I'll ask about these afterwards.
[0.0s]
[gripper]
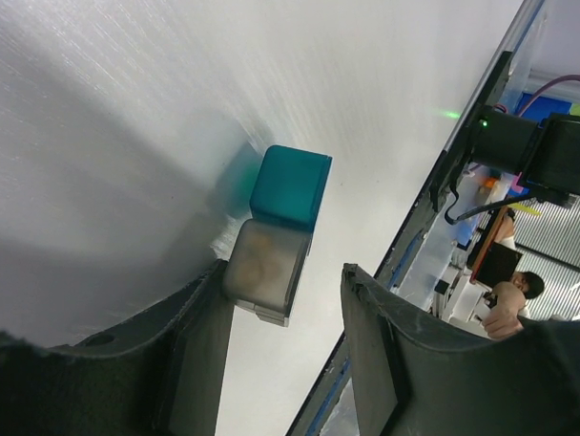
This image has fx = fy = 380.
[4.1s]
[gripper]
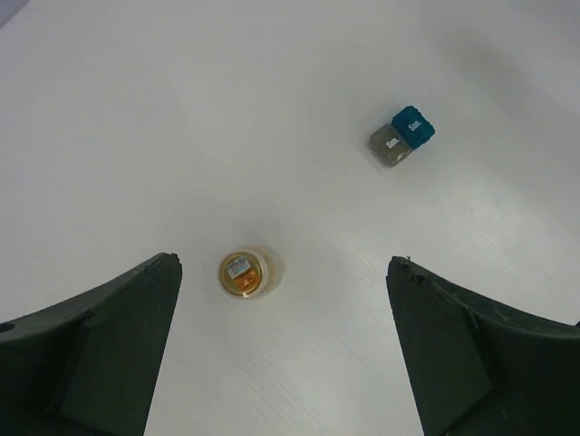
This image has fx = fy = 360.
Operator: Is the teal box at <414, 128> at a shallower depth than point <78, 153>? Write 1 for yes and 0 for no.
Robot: 1
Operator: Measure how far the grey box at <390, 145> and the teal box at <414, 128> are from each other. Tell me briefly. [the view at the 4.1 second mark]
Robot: Estimated: 29 millimetres.
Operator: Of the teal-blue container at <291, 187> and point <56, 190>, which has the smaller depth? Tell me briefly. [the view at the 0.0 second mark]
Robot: Pretty sure it's point <56, 190>.
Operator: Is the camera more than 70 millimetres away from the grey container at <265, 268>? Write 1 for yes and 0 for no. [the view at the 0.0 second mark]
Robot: 1
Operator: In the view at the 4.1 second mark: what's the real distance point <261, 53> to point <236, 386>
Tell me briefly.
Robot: roughly 362 millimetres
